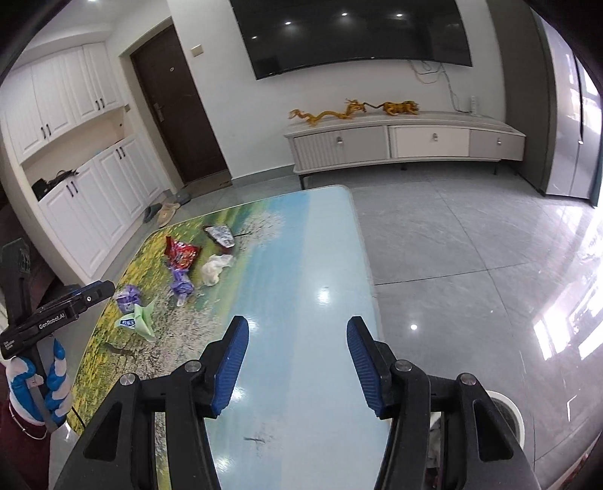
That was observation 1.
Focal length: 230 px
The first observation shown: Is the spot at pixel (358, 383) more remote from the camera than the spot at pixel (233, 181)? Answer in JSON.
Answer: {"answer": false}
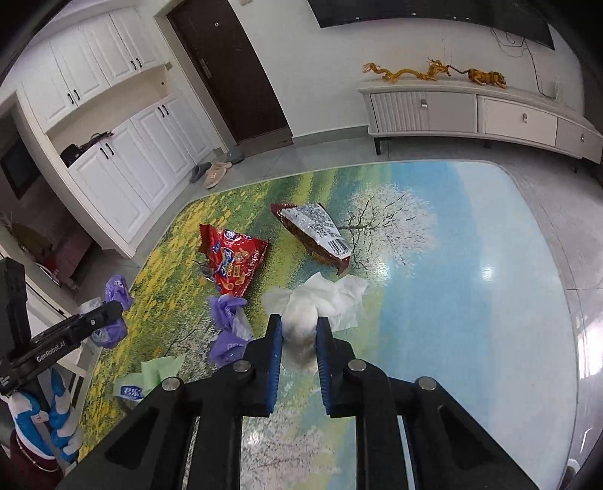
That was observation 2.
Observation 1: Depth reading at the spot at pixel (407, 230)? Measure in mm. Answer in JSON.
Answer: {"answer_mm": 1007}
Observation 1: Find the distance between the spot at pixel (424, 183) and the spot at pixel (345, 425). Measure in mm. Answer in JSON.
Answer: {"answer_mm": 1491}
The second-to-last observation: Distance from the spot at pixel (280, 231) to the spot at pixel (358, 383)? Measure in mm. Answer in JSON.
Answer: {"answer_mm": 294}
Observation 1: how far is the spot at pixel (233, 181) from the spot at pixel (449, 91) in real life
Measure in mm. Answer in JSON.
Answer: {"answer_mm": 1910}
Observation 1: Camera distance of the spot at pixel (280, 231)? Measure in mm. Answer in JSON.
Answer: {"answer_mm": 420}
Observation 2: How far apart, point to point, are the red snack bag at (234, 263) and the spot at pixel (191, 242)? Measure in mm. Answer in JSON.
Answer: {"answer_mm": 154}
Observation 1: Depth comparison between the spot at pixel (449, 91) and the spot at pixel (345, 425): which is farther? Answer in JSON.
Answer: {"answer": "spot at pixel (449, 91)"}
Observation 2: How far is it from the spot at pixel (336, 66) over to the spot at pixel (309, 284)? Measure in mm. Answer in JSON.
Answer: {"answer_mm": 1502}
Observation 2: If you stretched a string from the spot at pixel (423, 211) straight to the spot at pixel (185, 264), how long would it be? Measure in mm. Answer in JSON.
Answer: {"answer_mm": 306}
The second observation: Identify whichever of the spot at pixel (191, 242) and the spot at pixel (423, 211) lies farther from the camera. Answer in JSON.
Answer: {"answer": "spot at pixel (191, 242)"}
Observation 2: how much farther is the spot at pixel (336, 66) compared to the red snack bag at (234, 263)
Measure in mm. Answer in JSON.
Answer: {"answer_mm": 788}
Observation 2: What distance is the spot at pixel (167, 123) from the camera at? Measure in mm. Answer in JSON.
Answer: {"answer_mm": 1655}
